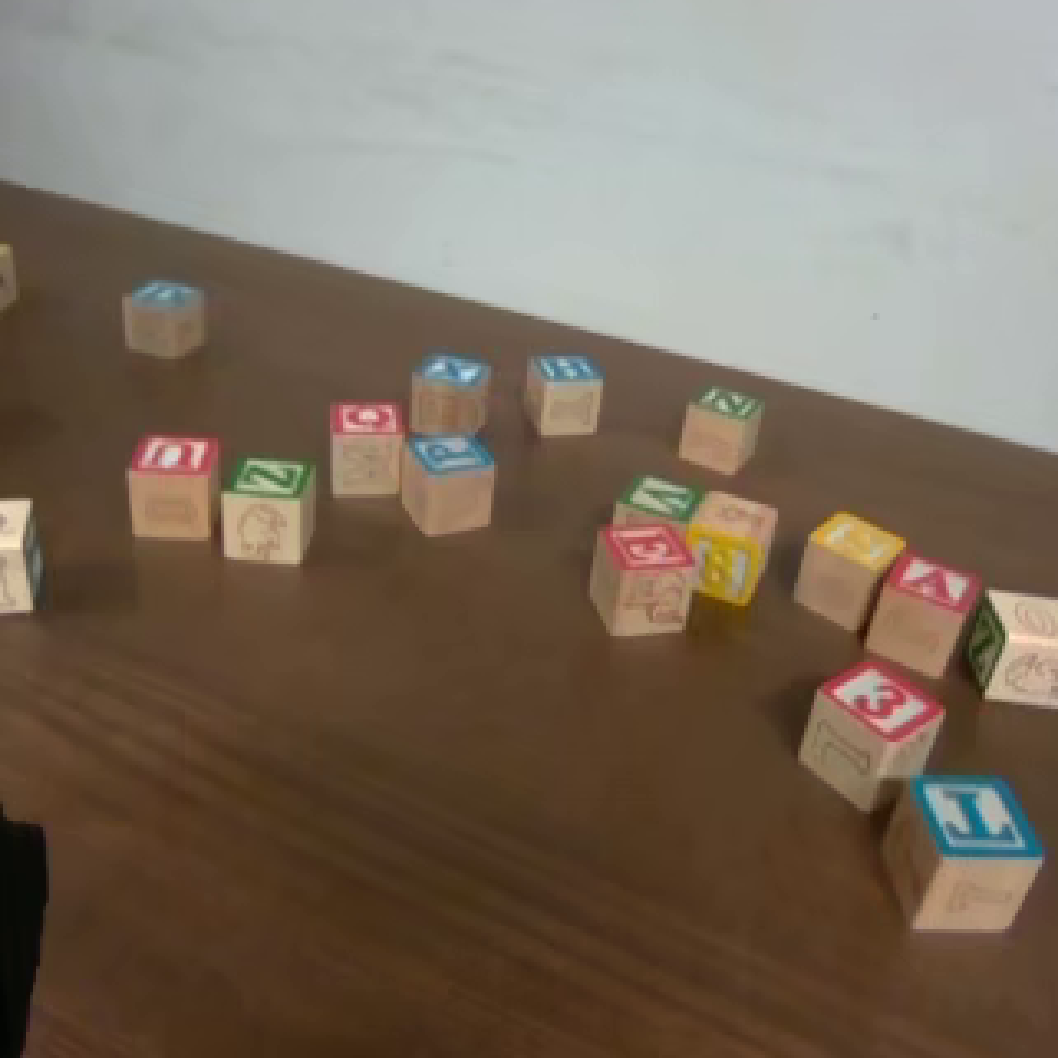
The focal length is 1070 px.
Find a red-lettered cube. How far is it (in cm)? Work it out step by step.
Pixel: (644, 568)
Opposite edges: (644, 525), (644, 634)
Apparent size = 634 - 525 = 109 px
Physical size: about 4.1 cm
Depth = focal length * physical size / apparent size = 1070 * 4.1 / 109 = 40.2 cm
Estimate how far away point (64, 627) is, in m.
0.373
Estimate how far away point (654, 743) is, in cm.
35.5
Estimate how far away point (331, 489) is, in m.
0.471
